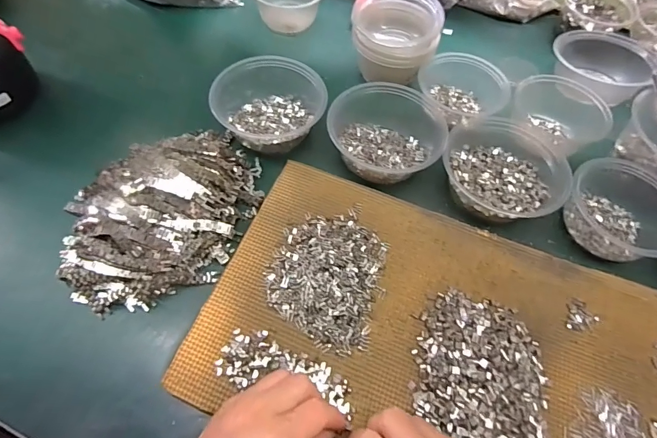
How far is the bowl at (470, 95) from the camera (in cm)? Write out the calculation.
Edge pixels: (441, 53), (489, 115)
Real size: about 10.6 cm
Apparent size = sqrt((489 - 441)^2 + (115 - 53)^2) = 78 px
Focal length: about 390 px
Depth = focal length * real size / apparent size = 390 * 10.6 / 78 = 53.0 cm
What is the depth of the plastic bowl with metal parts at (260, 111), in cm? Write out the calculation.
Edge pixels: (208, 105), (327, 105)
Real size: about 14.7 cm
Apparent size = 327 - 208 = 119 px
Depth = focal length * real size / apparent size = 390 * 14.7 / 119 = 48.2 cm
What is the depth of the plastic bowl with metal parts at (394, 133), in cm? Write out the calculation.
Edge pixels: (327, 132), (448, 132)
Real size: about 14.5 cm
Apparent size = 448 - 327 = 121 px
Depth = focal length * real size / apparent size = 390 * 14.5 / 121 = 46.7 cm
